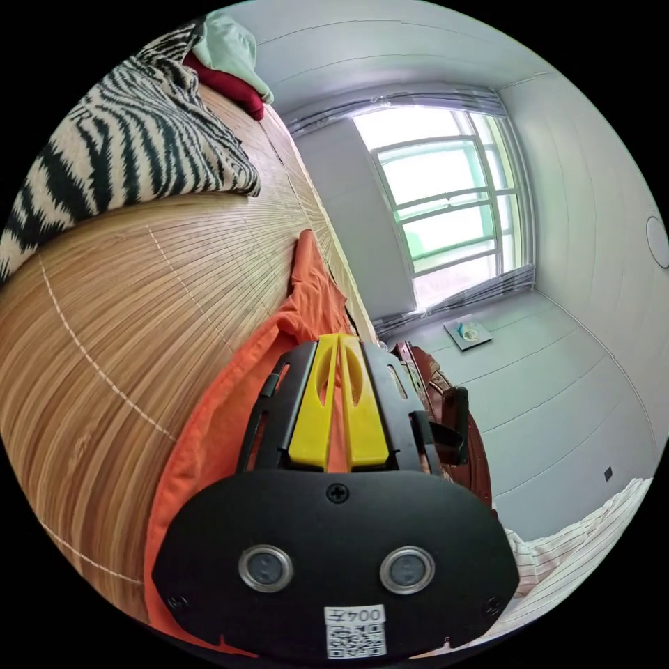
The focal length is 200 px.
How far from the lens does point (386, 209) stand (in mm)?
1884

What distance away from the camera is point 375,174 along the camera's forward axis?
65.33 inches

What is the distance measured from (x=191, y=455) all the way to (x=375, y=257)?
2.408 metres

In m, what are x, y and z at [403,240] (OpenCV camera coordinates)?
(0.776, -1.196, 2.081)

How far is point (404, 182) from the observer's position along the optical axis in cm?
172.4

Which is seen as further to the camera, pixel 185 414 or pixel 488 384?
pixel 488 384

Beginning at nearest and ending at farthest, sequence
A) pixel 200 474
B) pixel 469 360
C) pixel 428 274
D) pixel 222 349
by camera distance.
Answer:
pixel 200 474, pixel 222 349, pixel 469 360, pixel 428 274

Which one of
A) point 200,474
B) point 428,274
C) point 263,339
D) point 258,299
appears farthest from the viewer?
point 428,274

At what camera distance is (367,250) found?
7.000 ft

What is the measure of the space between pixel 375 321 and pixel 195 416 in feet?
8.539

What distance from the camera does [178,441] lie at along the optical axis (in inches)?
2.77

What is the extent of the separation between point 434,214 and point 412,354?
172.4 centimetres

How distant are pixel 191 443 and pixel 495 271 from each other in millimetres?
3468

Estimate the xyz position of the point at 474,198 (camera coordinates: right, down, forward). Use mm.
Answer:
(1740, -1826, 1751)

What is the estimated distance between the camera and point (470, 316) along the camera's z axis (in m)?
2.392

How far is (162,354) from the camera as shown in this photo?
0.257 ft

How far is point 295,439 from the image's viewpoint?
0.066 meters

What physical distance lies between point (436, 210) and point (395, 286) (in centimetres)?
110.5

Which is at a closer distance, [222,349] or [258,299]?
[222,349]

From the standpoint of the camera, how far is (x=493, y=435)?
129.1 centimetres

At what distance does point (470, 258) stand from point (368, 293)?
153.7cm

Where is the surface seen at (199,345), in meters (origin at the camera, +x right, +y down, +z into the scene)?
(-0.087, 0.003, 0.106)

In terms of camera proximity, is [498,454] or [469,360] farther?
[469,360]
